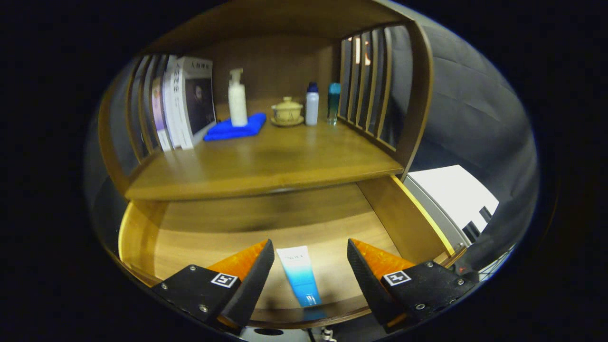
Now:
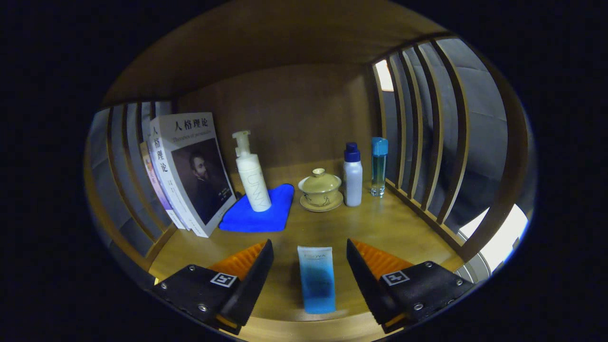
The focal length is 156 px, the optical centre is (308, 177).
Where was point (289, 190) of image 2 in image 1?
[263, 116]
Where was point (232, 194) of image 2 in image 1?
[214, 120]
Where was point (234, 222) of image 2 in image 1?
[218, 132]
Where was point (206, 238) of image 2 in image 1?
[191, 149]
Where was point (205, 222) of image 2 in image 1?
[194, 134]
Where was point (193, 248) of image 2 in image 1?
[179, 156]
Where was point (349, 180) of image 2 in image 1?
[308, 105]
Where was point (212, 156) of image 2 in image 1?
[206, 90]
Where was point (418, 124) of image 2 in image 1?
[362, 72]
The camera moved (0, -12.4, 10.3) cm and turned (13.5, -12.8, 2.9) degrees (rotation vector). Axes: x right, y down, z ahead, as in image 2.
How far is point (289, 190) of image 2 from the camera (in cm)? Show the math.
In image 1: (263, 116)
Lens distortion: too large to triangulate
Depth by eye ≈ 36.0 cm
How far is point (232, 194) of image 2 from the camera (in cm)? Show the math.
In image 1: (214, 120)
Lens distortion: too large to triangulate
Depth by eye ≈ 35.2 cm
